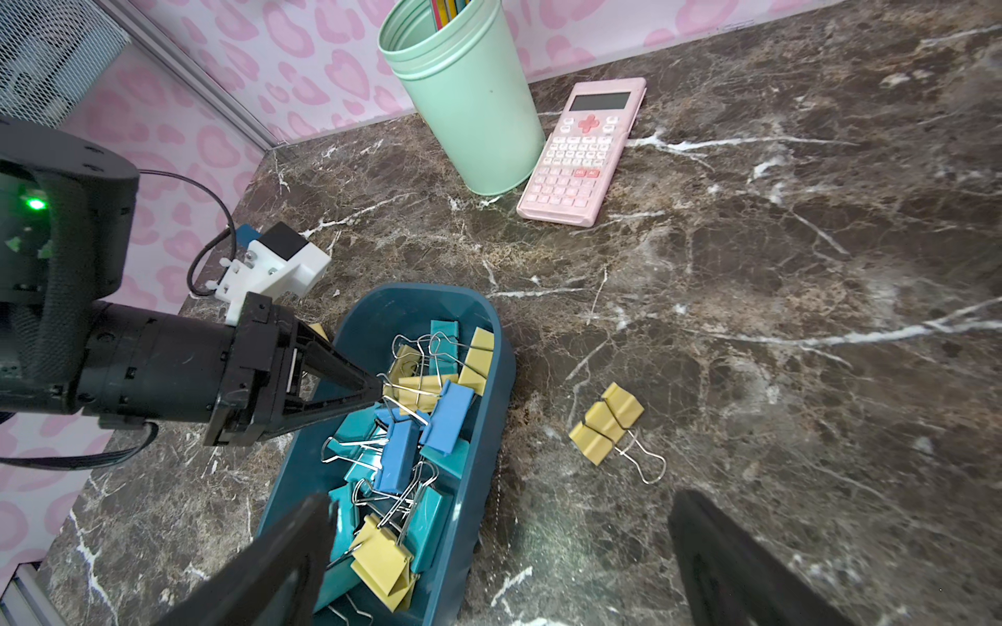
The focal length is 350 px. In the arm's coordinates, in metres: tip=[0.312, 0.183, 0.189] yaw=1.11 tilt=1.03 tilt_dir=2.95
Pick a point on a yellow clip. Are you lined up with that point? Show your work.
Yellow clip: pixel (621, 400)
Where the gripper would land if lowered straight down: (604, 522)
Error right in the image ~ 0.025 m
Error up in the image ~ 0.069 m
Image right, in the arm's axes = (cos(yaw), sin(yaw)) = (cos(1.11), sin(1.11)) = (0.445, 0.896)
Image up, in the arm's axes = (-sin(yaw), cos(yaw)) = (-0.896, 0.445)
Move = error right * image right + error up * image up = 0.025 * (0.445, 0.896) + 0.069 * (-0.896, 0.445) = (-0.051, 0.053) m
New position = tip + move = (0.312, 0.183) + (-0.051, 0.053) = (0.261, 0.236) m
Distance to move = sqrt((-0.051)**2 + 0.053**2) = 0.074 m
Lined up (within 0.02 m)? 0.074 >= 0.02, so no
